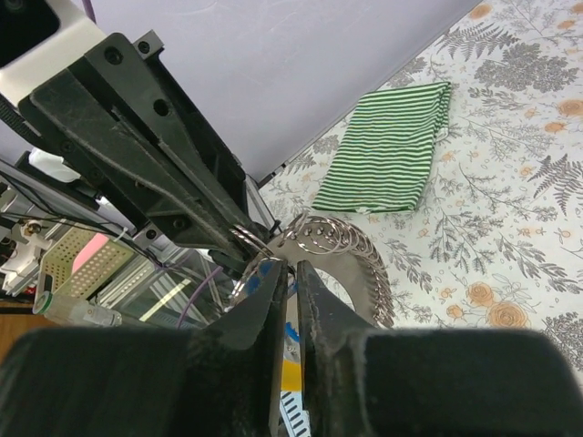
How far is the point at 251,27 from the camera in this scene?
2.142 feet

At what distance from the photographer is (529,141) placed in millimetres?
512

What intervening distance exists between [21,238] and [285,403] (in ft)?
3.781

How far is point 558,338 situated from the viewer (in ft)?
1.248

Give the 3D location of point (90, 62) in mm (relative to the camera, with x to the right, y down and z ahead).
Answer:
(-94, -74, 162)

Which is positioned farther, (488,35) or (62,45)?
(488,35)

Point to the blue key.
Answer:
[265, 269]

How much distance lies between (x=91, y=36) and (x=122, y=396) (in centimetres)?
19.8

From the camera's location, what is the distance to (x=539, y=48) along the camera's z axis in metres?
0.585

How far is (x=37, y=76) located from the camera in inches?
6.71

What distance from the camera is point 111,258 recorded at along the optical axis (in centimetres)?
91.1

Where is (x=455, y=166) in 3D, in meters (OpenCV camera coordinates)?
(0.252, -0.089, 0.557)

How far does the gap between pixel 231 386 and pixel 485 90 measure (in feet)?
2.265

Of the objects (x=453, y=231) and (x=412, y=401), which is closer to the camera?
(x=412, y=401)

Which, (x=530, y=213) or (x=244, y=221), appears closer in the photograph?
(x=244, y=221)

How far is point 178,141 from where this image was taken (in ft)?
0.532

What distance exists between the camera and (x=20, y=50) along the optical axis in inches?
6.59

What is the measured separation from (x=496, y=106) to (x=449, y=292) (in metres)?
0.324
